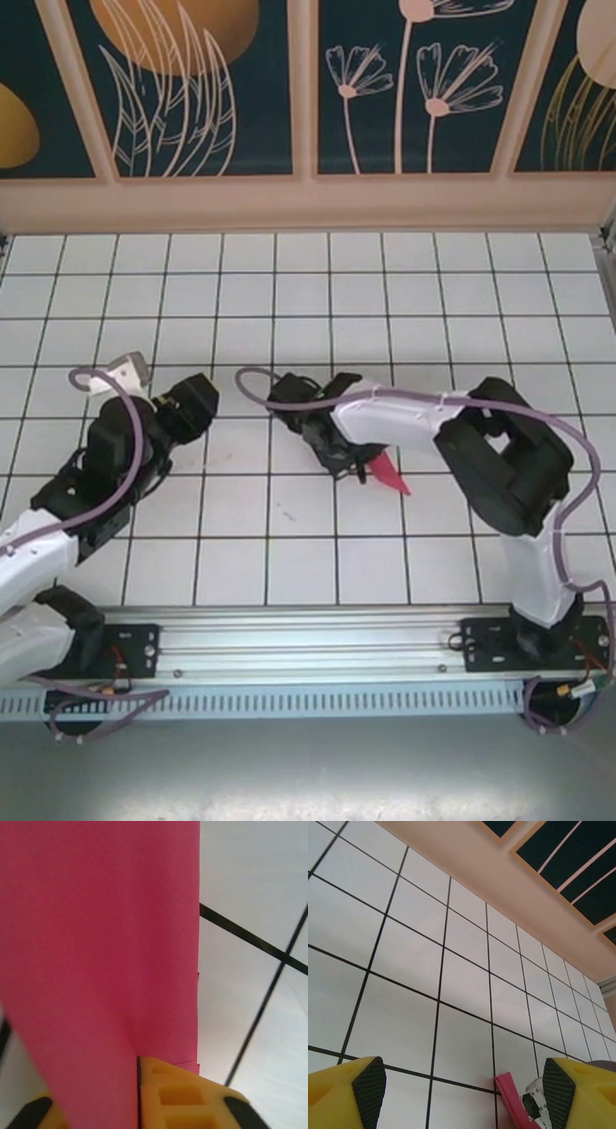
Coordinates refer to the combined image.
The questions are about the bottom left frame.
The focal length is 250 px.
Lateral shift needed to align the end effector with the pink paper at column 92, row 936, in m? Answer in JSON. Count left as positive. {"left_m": 0.014}
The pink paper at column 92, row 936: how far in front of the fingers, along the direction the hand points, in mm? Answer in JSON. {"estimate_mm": 9}
